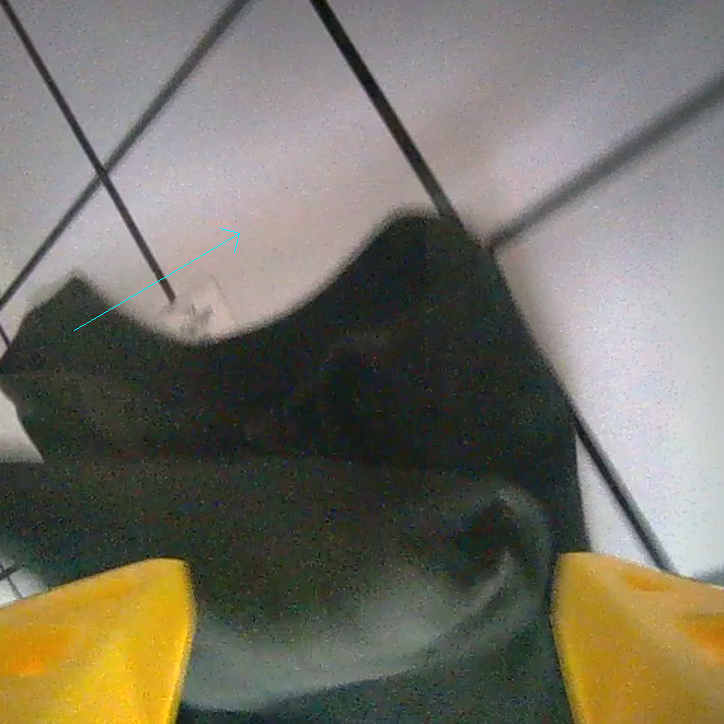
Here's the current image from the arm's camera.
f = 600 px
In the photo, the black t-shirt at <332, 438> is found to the left of the gripper.
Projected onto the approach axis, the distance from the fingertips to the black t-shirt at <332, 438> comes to 7.7 centimeters.
